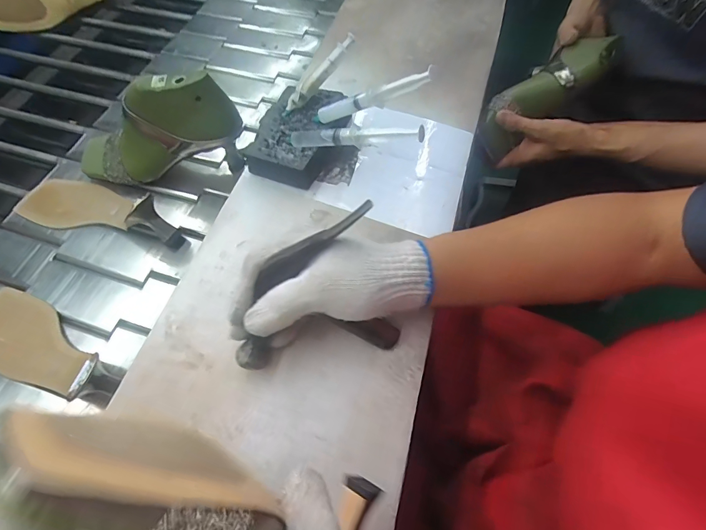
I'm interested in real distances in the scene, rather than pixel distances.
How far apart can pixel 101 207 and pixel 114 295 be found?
130 mm

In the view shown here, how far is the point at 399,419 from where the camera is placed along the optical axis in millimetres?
322

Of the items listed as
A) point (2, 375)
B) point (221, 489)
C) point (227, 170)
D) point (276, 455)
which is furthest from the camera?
point (227, 170)

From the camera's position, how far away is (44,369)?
1.297 ft

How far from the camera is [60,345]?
406mm

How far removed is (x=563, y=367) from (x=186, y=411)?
36.1 cm

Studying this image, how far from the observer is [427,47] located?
0.577 metres

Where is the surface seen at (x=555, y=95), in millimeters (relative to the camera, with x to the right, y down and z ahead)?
(285, -239, 548)

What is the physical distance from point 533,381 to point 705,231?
0.646 feet

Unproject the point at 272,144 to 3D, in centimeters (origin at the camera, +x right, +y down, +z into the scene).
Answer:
(-9.0, -13.6, 43.7)

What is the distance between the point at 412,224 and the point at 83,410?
38.4cm

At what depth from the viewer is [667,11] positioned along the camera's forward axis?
511mm

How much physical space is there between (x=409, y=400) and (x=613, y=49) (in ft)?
1.819

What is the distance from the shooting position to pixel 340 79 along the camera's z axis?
1.782 feet

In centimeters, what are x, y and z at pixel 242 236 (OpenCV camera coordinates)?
(-11.7, -3.0, 41.3)

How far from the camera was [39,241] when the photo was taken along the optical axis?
0.481m

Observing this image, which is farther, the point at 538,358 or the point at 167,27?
the point at 167,27

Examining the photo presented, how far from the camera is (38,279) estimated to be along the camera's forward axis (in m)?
0.456

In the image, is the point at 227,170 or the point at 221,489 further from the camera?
the point at 227,170

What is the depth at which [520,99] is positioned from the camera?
1.848ft

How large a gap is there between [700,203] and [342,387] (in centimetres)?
31.1

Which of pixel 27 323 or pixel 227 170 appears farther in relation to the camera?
pixel 227 170

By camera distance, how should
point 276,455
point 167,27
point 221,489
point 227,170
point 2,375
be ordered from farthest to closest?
1. point 167,27
2. point 227,170
3. point 2,375
4. point 276,455
5. point 221,489
